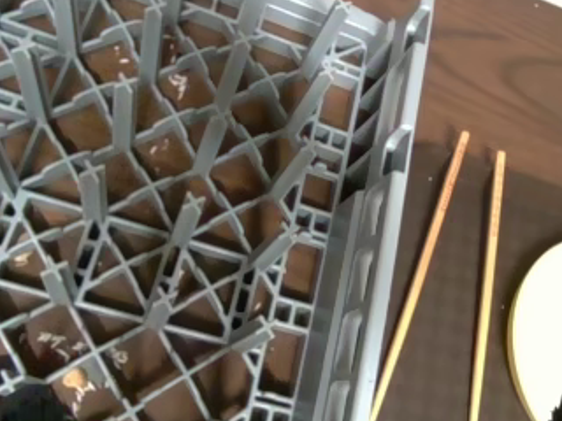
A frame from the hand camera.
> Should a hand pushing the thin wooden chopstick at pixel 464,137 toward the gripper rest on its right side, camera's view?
yes
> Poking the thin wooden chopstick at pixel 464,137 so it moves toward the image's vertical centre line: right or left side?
right
